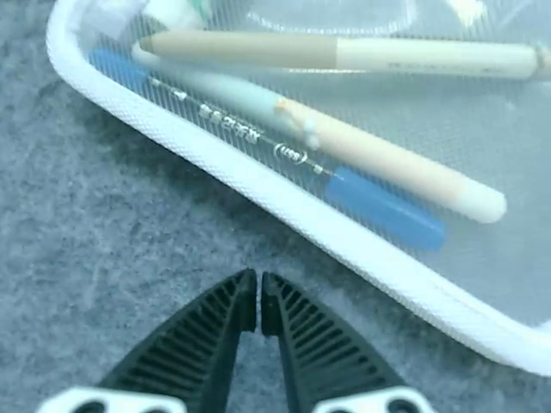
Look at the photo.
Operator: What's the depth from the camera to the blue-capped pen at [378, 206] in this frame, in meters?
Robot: 0.139
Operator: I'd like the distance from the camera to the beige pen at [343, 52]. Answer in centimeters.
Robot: 14.7
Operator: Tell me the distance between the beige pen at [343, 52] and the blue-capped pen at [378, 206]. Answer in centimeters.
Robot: 6.0
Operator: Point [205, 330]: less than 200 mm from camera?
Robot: Yes.
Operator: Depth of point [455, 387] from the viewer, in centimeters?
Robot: 13.2
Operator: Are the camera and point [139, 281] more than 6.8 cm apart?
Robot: Yes.
